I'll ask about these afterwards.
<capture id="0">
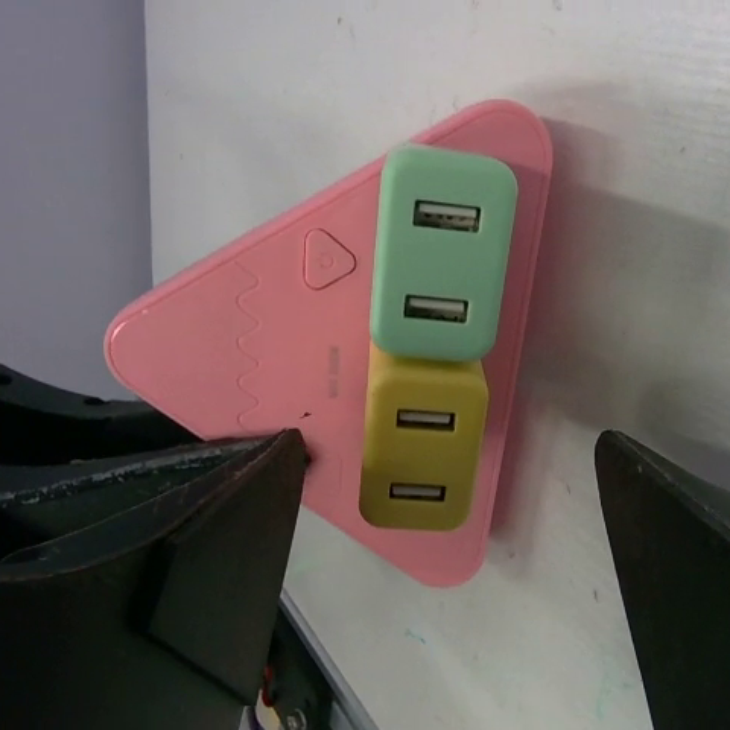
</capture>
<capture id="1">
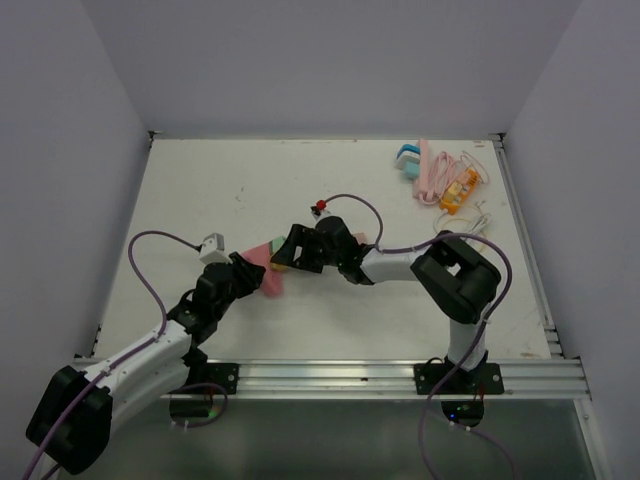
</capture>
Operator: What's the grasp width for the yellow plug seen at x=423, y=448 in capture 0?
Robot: Approx. 2.5 cm.
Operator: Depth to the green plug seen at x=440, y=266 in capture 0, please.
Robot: Approx. 11.7 cm.
